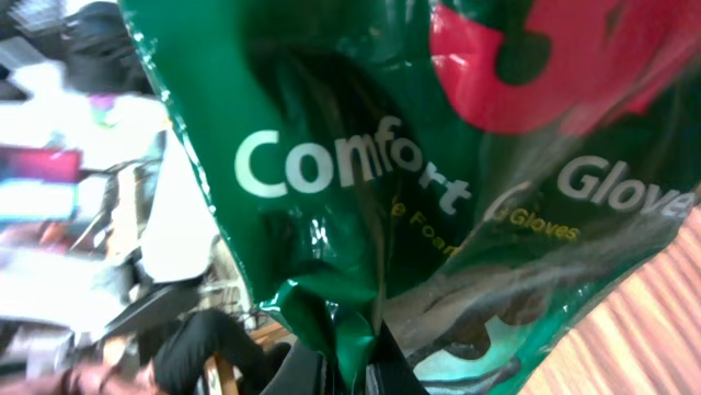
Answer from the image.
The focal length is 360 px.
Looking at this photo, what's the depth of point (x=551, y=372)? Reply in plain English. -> 22.4 cm, roughly.
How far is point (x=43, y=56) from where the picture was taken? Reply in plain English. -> The camera is 25.0 cm from point (x=43, y=56).
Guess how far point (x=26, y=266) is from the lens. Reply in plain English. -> The camera is 35.3 cm from point (x=26, y=266).
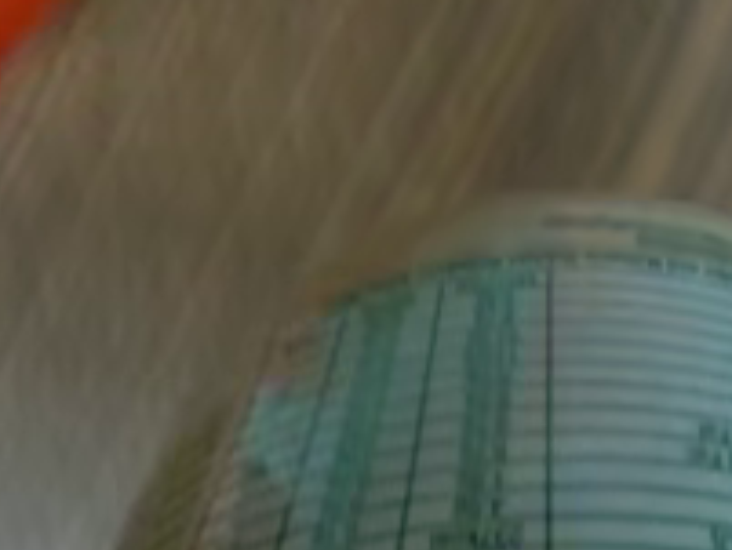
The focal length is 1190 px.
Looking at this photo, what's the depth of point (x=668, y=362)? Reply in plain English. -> 7.4 cm, roughly.
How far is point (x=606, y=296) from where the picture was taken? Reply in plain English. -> The camera is 7.9 cm from point (x=606, y=296).
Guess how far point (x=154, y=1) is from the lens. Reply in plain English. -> The camera is 16.0 cm from point (x=154, y=1).
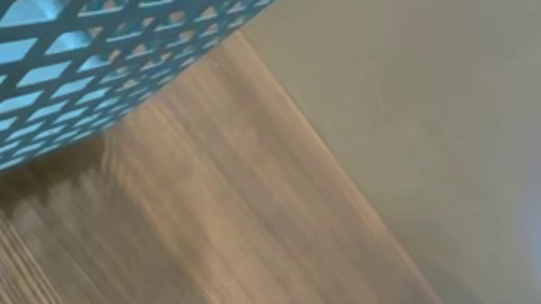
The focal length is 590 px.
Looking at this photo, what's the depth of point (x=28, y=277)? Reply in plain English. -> 38.3 cm, roughly.
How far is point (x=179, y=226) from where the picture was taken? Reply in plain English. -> The camera is 52.8 cm from point (x=179, y=226).
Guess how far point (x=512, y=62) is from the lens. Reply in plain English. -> The camera is 72.8 cm from point (x=512, y=62).
